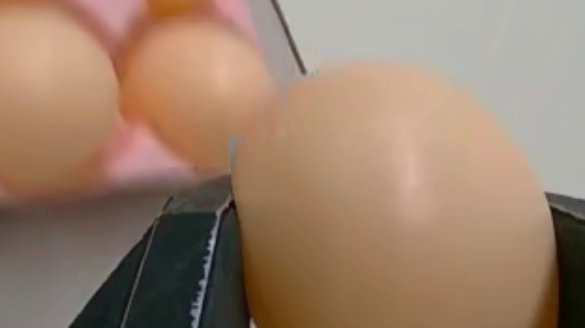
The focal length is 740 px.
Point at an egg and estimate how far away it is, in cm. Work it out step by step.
Location: (396, 244)
Edge pixels: (246, 270), (551, 228)
Span in pixels = √((551 − 246)² + (270 − 228)²) = 308 px
Actual span ≈ 3.6 cm
Depth = focal length × actual span ÷ span in pixels = 740 × 3.6 ÷ 308 = 8.6 cm
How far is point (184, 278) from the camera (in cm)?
7.0
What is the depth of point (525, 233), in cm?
8.4
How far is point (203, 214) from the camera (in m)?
0.081
